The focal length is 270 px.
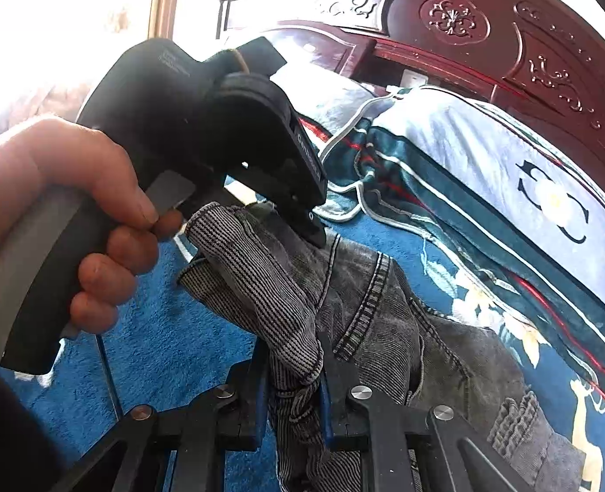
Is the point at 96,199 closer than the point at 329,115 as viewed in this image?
Yes

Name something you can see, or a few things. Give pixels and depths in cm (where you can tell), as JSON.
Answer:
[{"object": "pillow", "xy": [512, 178], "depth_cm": 34.3}, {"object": "pants", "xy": [380, 311]}]

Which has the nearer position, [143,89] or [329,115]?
[143,89]

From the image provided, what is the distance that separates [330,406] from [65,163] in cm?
11.0

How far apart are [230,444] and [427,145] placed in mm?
449

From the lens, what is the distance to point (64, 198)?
61mm

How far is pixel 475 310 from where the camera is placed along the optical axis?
0.892 ft

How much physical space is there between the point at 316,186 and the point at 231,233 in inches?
2.54

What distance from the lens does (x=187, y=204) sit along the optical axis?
0.365 ft

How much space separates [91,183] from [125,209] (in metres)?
0.016

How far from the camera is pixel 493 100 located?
1.507 feet

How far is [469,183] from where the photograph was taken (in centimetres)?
36.1

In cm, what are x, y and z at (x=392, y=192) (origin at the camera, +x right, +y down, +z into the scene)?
(13.8, -8.2, 39.4)

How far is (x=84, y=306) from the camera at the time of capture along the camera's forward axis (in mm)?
66

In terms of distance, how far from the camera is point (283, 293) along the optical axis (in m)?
0.095

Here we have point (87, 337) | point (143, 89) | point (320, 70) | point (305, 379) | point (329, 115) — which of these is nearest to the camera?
point (143, 89)

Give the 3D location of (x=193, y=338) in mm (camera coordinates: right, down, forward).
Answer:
(-81, 68, 183)

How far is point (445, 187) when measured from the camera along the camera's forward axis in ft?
1.209
